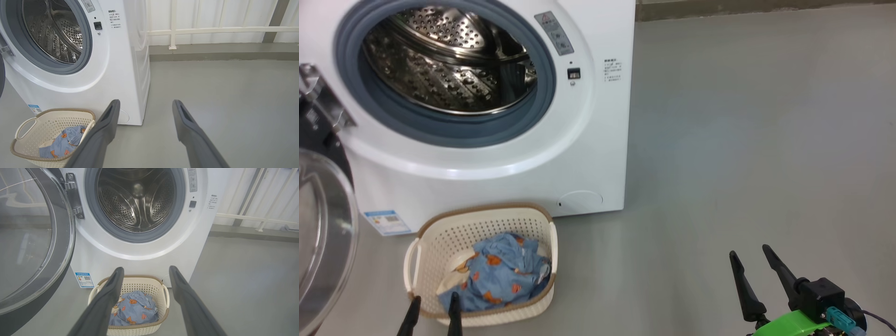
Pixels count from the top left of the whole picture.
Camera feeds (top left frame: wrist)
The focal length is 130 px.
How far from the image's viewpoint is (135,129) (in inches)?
23.95

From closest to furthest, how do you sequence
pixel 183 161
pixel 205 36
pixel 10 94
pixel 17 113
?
pixel 183 161, pixel 17 113, pixel 10 94, pixel 205 36

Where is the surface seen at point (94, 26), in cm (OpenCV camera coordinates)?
(-16.3, -16.8, 37.9)

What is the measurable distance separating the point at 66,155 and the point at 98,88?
23.1 cm

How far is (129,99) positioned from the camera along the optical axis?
1.673ft

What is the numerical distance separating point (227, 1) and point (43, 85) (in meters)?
1.289

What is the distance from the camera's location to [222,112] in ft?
2.179

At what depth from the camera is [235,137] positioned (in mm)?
552

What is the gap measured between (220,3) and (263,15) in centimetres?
35.9

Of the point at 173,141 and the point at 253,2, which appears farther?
the point at 253,2

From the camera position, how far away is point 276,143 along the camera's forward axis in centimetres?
51.6

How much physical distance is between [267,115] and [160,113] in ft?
1.622

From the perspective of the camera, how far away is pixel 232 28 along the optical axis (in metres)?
1.070

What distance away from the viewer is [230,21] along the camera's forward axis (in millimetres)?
1081

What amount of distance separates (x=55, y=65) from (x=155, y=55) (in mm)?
806

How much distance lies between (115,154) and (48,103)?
0.376m

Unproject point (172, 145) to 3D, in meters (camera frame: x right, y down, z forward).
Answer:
(0.088, 0.244, 0.535)

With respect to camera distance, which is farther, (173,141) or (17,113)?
(17,113)

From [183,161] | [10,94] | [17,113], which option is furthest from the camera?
[10,94]

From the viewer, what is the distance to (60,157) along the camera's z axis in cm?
37.0

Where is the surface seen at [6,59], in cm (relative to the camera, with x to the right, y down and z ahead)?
(-54.7, -9.5, 45.8)

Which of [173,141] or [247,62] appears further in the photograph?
[247,62]

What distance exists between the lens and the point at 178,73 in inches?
39.75
